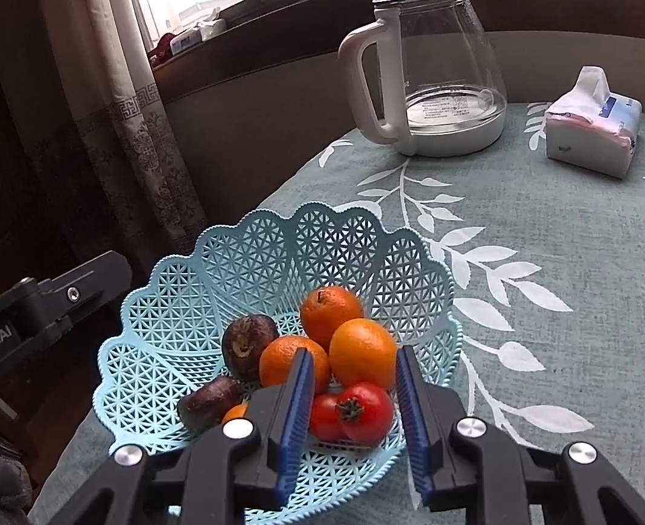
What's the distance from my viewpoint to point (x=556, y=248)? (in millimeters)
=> About 233 mm.
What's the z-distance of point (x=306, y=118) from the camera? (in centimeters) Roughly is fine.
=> About 73 cm.
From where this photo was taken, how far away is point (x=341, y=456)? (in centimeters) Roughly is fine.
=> About 17 cm.
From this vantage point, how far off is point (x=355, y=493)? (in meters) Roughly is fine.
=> About 0.12 m.
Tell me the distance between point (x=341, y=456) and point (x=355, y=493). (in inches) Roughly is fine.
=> About 2 in.
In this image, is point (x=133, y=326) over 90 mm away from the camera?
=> Yep.
